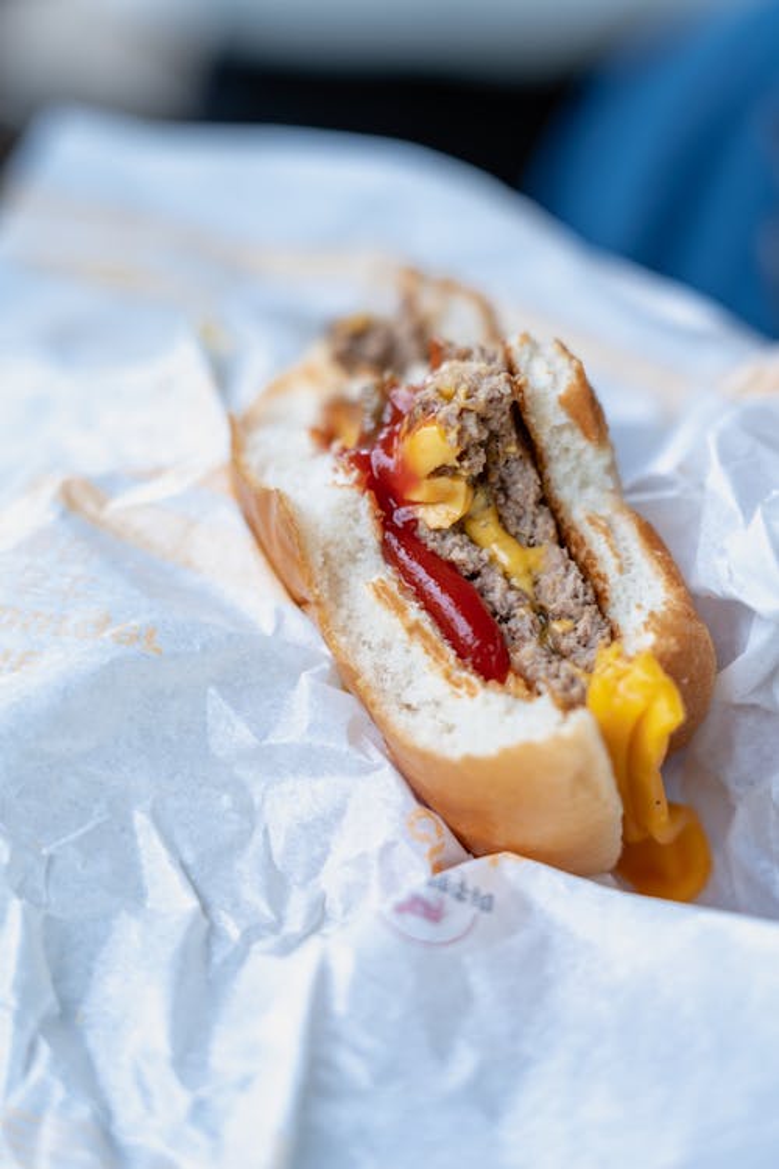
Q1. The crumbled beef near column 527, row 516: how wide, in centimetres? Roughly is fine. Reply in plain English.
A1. A grasp on the crumbled beef near column 527, row 516 requires a jaw opening of about 2 centimetres.

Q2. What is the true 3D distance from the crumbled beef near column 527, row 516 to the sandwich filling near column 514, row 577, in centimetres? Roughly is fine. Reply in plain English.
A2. The crumbled beef near column 527, row 516 and the sandwich filling near column 514, row 577 are 1 centimetre apart.

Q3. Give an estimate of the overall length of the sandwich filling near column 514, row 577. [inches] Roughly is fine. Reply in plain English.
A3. At full length, the sandwich filling near column 514, row 577 measures close to 4 inches.

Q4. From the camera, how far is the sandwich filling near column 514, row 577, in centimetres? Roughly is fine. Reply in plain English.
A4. From the lens, the sandwich filling near column 514, row 577 is about 28 centimetres away.

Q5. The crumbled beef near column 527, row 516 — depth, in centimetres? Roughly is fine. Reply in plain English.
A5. The camera sees the crumbled beef near column 527, row 516 at a depth of 29 centimetres.

